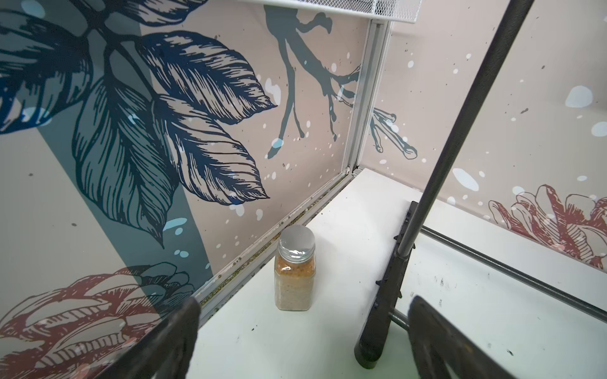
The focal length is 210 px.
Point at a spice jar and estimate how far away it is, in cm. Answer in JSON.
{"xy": [294, 272], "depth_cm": 24.5}
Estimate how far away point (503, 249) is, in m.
0.404
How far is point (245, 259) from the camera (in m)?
0.404
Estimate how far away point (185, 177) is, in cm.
26.3
